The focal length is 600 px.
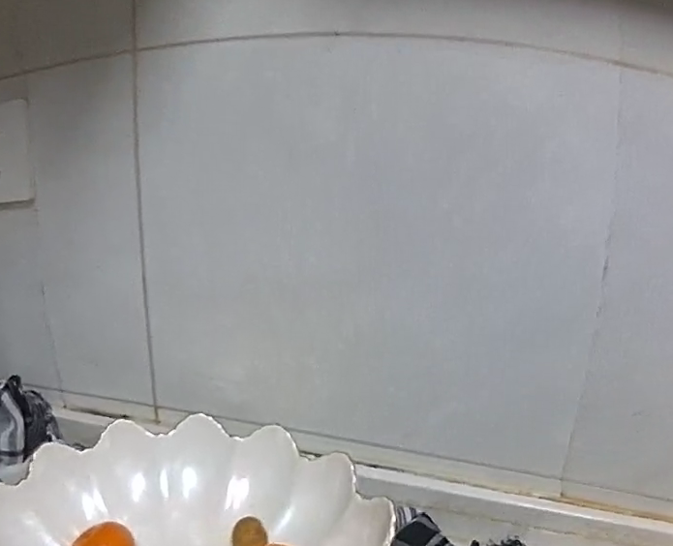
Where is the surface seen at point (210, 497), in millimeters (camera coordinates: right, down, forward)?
(-94, 166, 416)

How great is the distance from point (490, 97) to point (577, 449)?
0.251 metres

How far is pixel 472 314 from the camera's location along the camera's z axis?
40.0cm

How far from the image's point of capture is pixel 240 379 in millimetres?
458

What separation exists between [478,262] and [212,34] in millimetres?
240

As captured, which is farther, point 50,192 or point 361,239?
point 50,192

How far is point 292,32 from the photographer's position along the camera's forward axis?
38.5 cm

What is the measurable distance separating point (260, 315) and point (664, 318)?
0.290 m

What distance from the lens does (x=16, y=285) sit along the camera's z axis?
19.39 inches

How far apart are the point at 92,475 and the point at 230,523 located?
111 mm

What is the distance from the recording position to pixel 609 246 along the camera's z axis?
365mm

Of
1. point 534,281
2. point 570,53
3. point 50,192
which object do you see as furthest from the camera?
point 50,192

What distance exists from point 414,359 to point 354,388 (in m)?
0.052

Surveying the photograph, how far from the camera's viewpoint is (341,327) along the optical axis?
42.7 centimetres

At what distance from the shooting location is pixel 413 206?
1.292ft

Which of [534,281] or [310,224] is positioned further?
[310,224]

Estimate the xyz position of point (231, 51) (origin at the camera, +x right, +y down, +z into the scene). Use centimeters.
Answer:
(-6.7, -15.9, 39.8)

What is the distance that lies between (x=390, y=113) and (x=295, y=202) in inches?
3.56

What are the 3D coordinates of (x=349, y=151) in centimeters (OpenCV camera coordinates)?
(0.9, -8.2, 39.6)

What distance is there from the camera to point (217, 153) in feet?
1.374

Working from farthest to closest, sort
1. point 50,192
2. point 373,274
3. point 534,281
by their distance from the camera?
point 50,192, point 373,274, point 534,281

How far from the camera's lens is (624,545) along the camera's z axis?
38.8cm

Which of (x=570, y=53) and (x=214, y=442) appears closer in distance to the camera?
(x=570, y=53)
